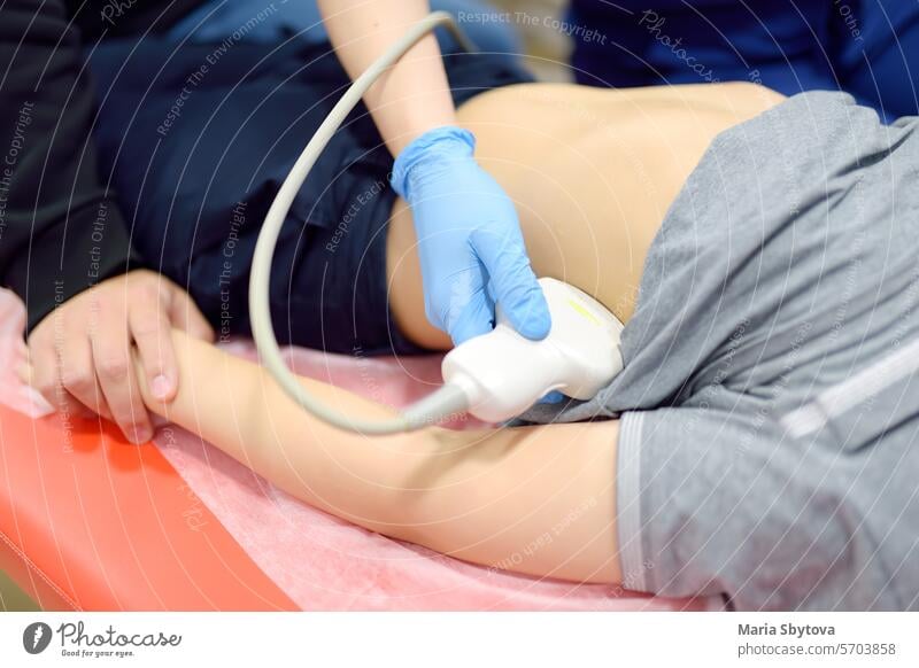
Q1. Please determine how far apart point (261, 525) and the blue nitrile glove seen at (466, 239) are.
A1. about 26.9cm

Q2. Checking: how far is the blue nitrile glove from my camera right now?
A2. about 98.3cm

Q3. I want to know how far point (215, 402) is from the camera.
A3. about 101.1cm

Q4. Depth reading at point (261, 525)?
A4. about 101.8cm

